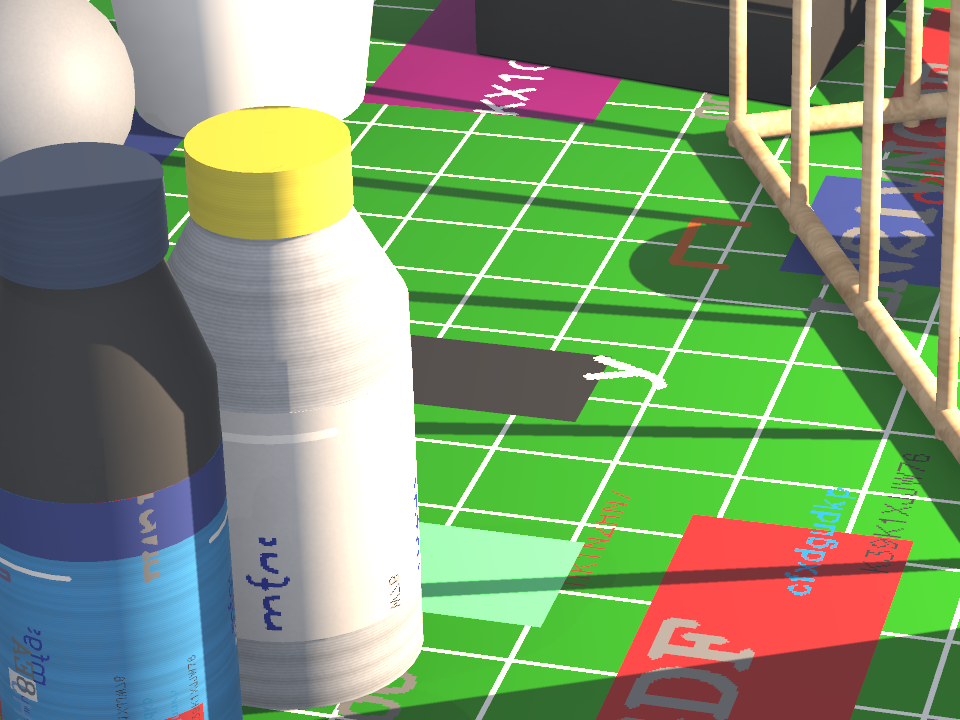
Query: What's the depth to the bottle at 305,406 in centimetres? A rough figure will do.
Result: 61 centimeters.
Query: depth from camera for the spot at 706,53
Give it in centimetres. A rough figure will do.
Result: 89 centimeters.
Query: How far does the spot at 30,333 lie from the point of view of this shot in centimetres? A rough figure will do.
Result: 56 centimeters.
Query: The spot at 956,581 or the spot at 886,188, which one's closer?
Result: The spot at 956,581.
Query: Order the spot at 635,62 and the spot at 502,578 by distance to the camera: which is closest?
Result: The spot at 502,578.
Query: What's the distance between the bottle at 305,406 and the spot at 886,188 in centimetres? A rough figure will do.
Result: 27 centimeters.
